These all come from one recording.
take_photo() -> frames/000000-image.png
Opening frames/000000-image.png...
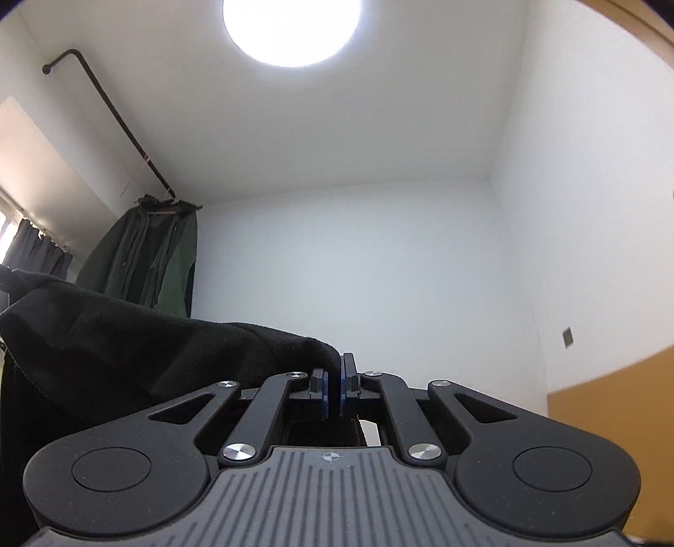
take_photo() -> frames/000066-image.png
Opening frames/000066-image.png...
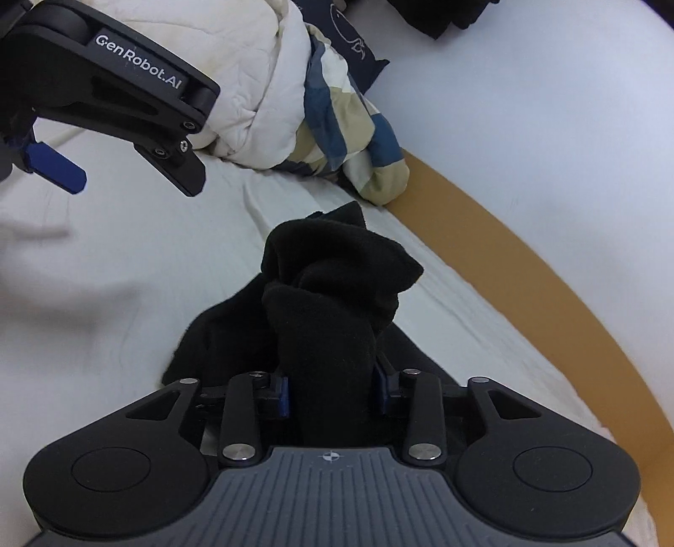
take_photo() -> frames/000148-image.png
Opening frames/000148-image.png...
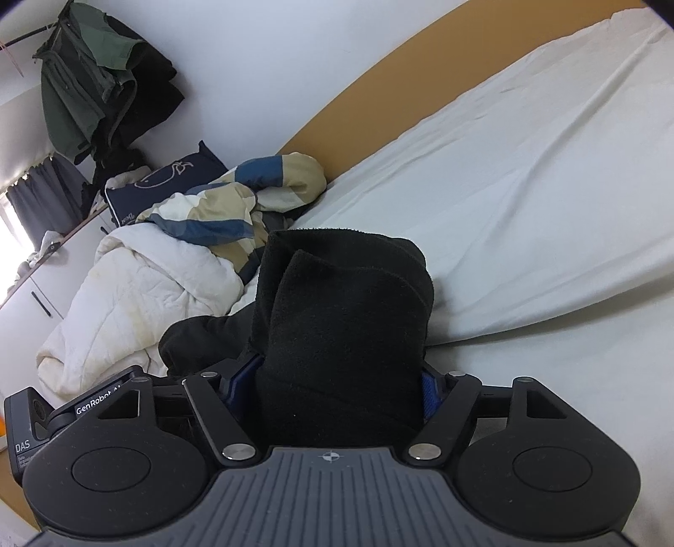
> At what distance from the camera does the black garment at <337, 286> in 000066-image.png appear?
About 0.1 m.
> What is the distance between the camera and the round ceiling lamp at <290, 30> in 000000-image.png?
About 1.0 m.
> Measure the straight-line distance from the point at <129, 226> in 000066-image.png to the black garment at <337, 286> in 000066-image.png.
About 0.3 m.
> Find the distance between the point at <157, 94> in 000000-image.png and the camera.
About 1.2 m.
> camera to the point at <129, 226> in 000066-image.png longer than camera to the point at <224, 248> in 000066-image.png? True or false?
False.
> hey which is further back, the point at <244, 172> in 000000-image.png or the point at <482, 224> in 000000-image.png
The point at <244, 172> in 000000-image.png.
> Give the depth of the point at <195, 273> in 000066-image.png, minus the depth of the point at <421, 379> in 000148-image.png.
0.2 m.
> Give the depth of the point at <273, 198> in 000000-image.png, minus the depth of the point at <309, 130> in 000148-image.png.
0.8 m.
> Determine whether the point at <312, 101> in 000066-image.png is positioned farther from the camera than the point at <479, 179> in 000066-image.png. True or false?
False.
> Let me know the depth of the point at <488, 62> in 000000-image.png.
About 1.1 m.
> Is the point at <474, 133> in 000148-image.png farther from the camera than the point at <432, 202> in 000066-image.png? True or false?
False.
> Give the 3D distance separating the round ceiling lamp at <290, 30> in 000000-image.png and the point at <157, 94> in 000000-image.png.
About 0.8 m.
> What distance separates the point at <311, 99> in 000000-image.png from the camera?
About 1.3 m.
